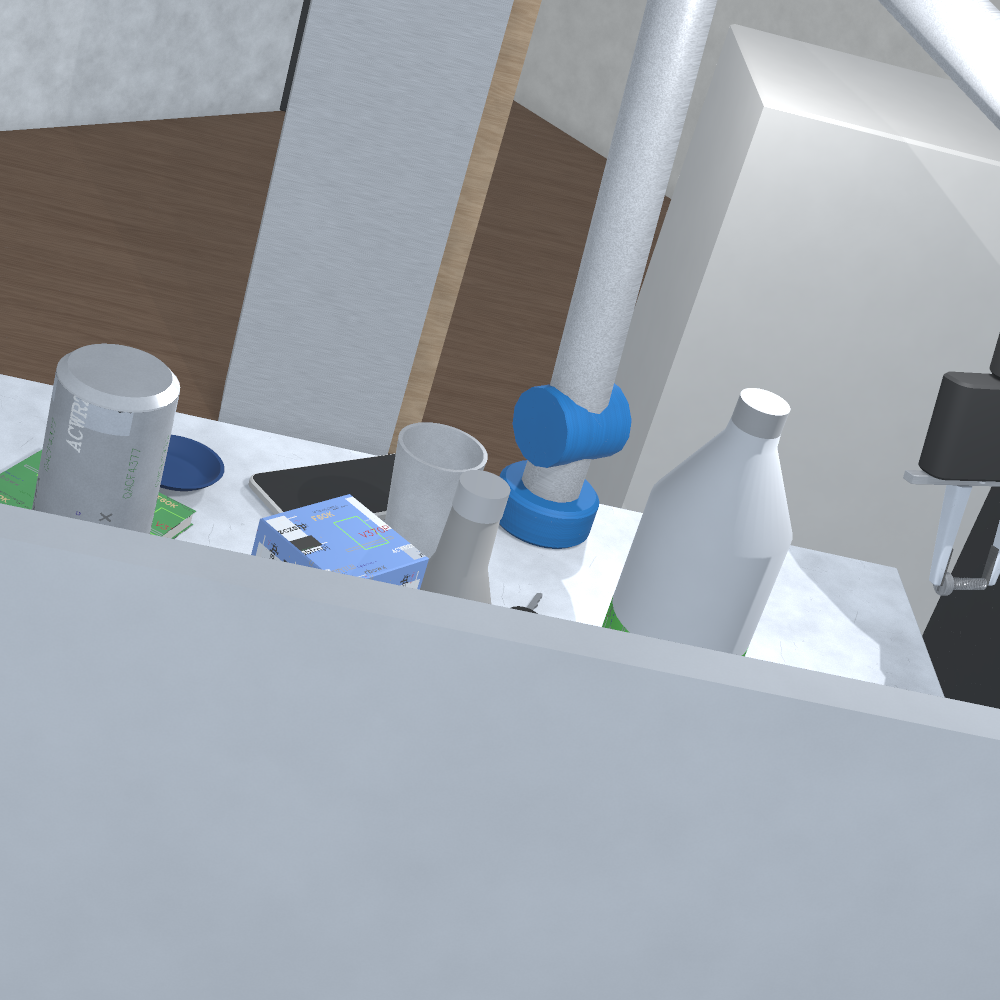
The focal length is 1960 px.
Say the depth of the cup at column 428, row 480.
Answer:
Roughly 1.39 m
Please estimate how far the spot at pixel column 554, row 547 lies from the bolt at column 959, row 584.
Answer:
Roughly 0.37 m
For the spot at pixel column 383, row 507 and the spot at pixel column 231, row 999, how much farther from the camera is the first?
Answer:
Roughly 0.74 m
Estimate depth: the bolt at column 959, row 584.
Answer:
Roughly 1.25 m
